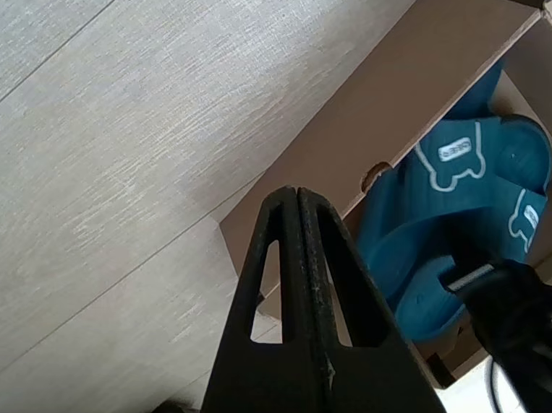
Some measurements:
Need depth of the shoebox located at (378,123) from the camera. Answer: I'd estimate 36.1 cm.
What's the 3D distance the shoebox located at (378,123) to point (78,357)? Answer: They're about 39.4 cm apart.
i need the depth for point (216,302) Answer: Estimated at 51.3 cm.
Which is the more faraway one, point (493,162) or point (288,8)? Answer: Point (493,162) is deeper.
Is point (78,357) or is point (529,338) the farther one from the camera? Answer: Point (78,357) is deeper.
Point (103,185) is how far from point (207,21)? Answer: About 16.2 cm apart.
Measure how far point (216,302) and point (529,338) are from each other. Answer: It's about 30.0 cm.
